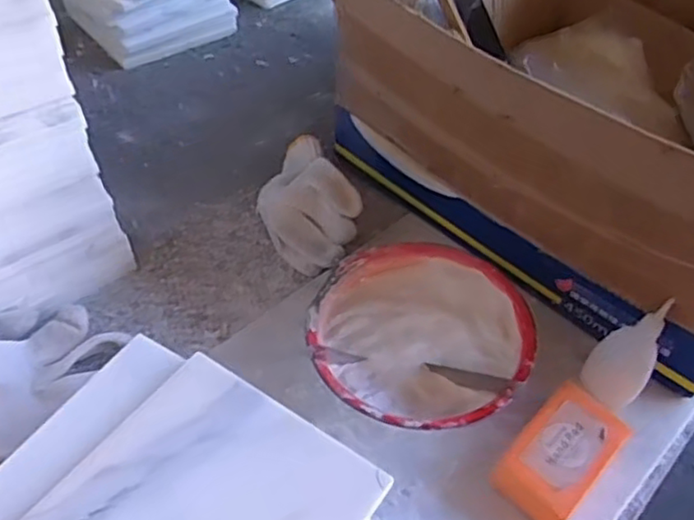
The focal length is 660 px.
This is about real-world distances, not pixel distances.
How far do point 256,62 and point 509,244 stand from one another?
17.17 inches

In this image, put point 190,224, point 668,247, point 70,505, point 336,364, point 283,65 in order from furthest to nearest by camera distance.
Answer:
point 283,65
point 190,224
point 336,364
point 668,247
point 70,505

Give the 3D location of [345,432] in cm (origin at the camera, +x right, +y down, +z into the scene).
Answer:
(0.1, 12.8, 48.6)

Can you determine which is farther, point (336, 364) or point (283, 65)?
point (283, 65)

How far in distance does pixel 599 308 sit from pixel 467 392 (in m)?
0.136

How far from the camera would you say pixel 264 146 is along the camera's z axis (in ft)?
2.373

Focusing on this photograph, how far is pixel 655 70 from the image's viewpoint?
630 millimetres

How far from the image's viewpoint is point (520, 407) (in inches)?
19.35

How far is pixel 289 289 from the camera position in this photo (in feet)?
1.922

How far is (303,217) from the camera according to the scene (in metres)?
0.603

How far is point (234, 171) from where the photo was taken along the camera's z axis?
2.286 feet

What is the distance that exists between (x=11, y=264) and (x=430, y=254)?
12.71 inches

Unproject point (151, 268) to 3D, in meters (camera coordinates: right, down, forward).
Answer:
(-0.172, 0.009, 0.607)

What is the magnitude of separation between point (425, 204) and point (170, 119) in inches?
12.52

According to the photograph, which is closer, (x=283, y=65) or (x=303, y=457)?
(x=303, y=457)

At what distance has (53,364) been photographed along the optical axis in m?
0.520

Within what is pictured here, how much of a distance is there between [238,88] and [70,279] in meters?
0.333

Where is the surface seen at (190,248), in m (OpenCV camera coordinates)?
(-0.141, -0.010, 0.622)

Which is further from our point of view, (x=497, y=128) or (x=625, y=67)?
(x=625, y=67)

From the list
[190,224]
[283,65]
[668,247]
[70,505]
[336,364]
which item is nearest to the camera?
[70,505]

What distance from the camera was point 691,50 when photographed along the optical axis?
593 millimetres

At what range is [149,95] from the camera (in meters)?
0.776

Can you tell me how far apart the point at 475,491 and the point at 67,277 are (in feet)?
1.198
